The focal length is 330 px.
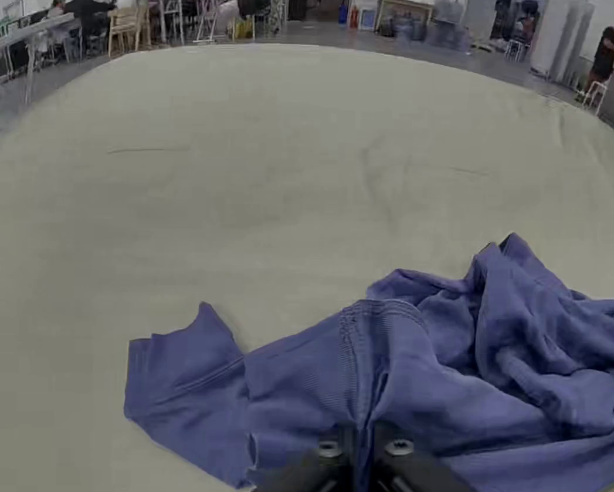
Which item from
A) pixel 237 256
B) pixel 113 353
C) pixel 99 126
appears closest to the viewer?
pixel 113 353

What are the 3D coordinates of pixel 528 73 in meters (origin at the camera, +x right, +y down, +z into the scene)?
(3.837, -3.286, 4.673)

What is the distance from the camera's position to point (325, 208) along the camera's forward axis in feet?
1.13

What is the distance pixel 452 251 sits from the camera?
0.988ft

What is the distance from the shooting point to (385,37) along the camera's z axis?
5007mm

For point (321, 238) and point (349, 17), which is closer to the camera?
point (321, 238)

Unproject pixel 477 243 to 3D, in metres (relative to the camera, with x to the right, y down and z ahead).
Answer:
(0.172, -0.005, 0.311)

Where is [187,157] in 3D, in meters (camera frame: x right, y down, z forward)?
(-0.163, -0.121, 0.429)

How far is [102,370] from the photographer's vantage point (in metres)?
0.21

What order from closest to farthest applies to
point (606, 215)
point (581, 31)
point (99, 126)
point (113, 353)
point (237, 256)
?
point (113, 353), point (237, 256), point (606, 215), point (99, 126), point (581, 31)

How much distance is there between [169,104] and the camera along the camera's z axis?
1.962 feet

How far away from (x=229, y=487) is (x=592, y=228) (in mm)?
509

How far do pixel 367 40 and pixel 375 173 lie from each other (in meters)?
5.24

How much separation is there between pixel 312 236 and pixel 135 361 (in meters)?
0.19

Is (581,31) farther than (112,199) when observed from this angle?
Yes

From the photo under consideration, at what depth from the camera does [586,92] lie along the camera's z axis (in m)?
3.80

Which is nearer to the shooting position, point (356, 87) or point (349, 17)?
point (356, 87)

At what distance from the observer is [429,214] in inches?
13.53

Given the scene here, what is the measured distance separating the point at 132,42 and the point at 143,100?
5007 millimetres

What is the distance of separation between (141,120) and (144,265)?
39.8 cm

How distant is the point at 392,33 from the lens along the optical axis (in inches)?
200.62

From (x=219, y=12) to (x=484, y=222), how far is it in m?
4.72

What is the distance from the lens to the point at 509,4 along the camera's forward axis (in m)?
4.92
